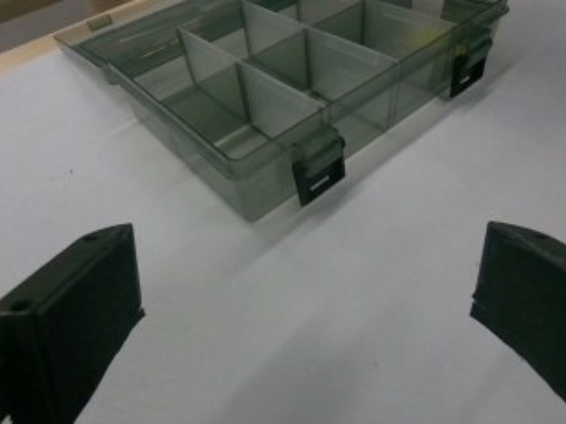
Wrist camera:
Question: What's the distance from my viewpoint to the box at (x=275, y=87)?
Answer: Close to 18.5 centimetres.

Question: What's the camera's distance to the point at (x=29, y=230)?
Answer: Approximately 19.3 centimetres.

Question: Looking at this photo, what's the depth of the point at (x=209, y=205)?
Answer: Roughly 19.3 centimetres from the viewpoint.

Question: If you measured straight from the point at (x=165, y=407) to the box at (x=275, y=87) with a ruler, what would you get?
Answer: The distance is about 14.4 centimetres.

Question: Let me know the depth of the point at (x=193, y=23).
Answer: About 23.9 centimetres.

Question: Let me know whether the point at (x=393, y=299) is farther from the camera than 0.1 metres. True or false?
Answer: True.

